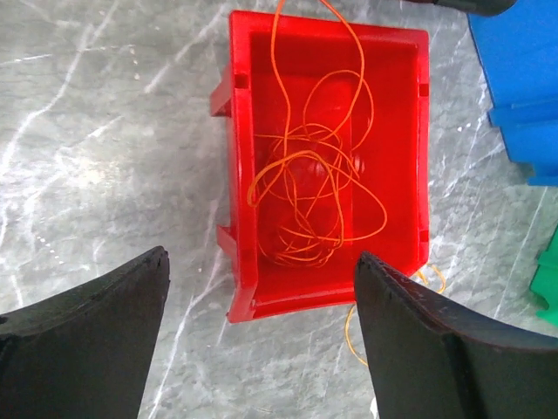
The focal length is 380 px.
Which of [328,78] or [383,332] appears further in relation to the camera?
[328,78]

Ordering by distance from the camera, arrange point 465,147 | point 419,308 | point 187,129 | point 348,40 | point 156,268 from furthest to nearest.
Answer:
point 465,147 → point 187,129 → point 348,40 → point 156,268 → point 419,308

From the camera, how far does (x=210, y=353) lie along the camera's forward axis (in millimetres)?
277

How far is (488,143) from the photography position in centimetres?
34.5

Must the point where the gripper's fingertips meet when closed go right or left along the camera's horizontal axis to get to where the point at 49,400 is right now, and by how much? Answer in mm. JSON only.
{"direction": "left", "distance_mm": 37}

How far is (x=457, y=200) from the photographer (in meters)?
0.339

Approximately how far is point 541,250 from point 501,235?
59 millimetres

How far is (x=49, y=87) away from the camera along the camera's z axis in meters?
0.229

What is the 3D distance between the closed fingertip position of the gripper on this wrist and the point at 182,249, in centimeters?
13.0

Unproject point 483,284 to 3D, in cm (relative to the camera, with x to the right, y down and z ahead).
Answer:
(19.6, 7.1, 35.8)

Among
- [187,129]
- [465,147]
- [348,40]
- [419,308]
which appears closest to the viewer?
[419,308]

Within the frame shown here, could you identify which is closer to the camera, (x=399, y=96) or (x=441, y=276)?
(x=399, y=96)

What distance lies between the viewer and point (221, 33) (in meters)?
0.259

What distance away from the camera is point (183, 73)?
0.831 feet

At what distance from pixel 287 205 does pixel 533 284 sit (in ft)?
0.909

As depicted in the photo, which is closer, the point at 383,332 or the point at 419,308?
the point at 419,308

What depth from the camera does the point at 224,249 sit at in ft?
0.853

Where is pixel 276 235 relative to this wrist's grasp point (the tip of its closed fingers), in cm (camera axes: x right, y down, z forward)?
(0.5, 0.1, 13.4)

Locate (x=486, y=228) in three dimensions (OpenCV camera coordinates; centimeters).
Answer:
(19.5, 1.8, 35.3)

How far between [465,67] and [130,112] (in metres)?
0.280

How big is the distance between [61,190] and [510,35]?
0.350m

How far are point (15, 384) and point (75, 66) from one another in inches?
8.81

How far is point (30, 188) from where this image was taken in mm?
230

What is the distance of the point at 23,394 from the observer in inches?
2.48

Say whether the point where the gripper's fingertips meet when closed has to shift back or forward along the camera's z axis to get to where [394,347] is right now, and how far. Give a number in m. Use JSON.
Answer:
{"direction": "back", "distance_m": 0.052}

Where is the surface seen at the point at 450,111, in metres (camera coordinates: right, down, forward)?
(0.149, -0.086, 0.328)

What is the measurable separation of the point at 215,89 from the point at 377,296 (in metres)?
0.177
